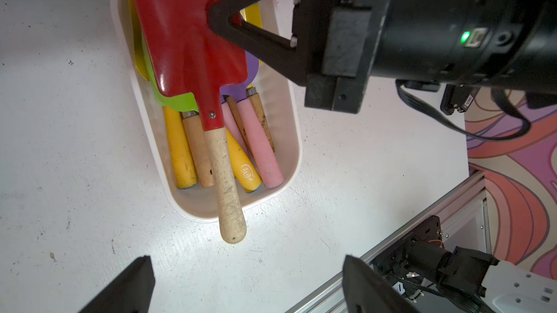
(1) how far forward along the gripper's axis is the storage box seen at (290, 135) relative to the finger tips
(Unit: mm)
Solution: 190 millimeters along the approach axis.
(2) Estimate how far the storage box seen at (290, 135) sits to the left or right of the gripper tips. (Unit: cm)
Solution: 5.5 centimeters to the right, more or less.
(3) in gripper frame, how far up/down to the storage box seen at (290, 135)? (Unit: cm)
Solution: It's 2.8 centimeters down in the gripper's frame.
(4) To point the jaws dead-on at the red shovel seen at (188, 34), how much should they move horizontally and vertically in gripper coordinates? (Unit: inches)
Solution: Shift 1.6 inches to the left and 3.2 inches up.
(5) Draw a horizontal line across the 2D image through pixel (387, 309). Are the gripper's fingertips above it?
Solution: Yes.
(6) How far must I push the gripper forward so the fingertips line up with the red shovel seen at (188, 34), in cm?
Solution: I'd say 10.9 centimeters.
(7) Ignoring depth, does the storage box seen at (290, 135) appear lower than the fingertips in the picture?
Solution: No.
